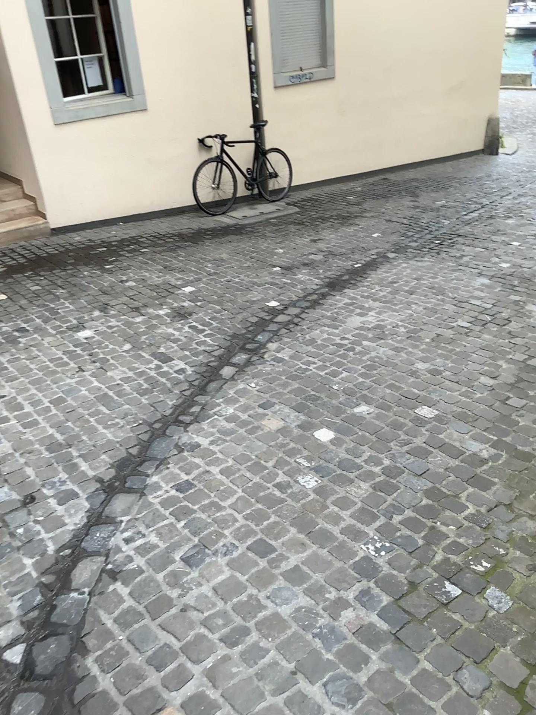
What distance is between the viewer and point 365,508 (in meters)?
2.35

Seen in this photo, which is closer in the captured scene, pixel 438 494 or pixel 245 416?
pixel 438 494

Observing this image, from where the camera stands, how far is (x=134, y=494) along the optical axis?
254 cm

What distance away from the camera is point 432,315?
4207mm

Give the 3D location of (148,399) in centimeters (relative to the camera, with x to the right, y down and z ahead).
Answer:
(-66, 28, 332)

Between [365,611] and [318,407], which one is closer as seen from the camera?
[365,611]

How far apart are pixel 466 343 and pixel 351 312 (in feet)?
2.93

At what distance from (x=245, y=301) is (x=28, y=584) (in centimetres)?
285

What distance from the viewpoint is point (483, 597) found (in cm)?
189

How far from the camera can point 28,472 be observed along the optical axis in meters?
2.71

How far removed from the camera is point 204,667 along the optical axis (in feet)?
5.68

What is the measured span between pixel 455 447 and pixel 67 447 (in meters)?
1.85

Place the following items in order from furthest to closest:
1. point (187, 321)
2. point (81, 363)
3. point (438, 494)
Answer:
point (187, 321), point (81, 363), point (438, 494)

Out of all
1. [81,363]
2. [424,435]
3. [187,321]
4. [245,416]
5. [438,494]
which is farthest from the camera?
[187,321]

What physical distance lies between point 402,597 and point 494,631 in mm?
283

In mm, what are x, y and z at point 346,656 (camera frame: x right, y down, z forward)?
(231, 893, 1730)

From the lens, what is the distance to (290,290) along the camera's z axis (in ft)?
15.5

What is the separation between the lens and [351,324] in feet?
13.6

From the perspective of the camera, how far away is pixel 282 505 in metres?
2.40

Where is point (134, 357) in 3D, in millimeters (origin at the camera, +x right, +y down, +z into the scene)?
(-850, 50, 3803)

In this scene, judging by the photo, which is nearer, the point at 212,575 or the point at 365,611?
the point at 365,611

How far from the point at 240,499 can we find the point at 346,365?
1.35 m

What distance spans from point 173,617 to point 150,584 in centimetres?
18
